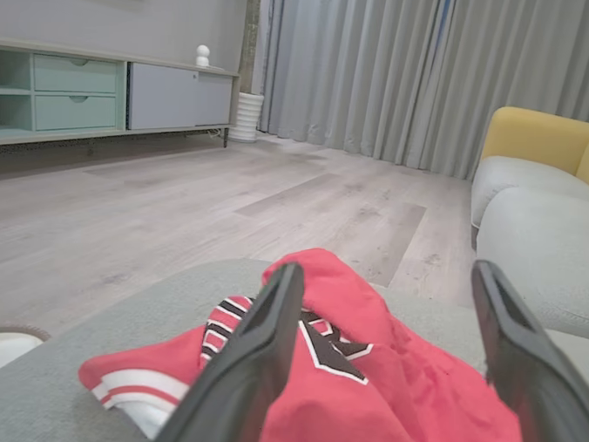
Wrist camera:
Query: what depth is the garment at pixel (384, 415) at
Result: ~20 centimetres
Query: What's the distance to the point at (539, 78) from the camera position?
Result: ~308 centimetres
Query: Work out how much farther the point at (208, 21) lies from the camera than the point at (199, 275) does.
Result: ~265 centimetres
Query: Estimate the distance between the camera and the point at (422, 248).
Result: ~169 centimetres
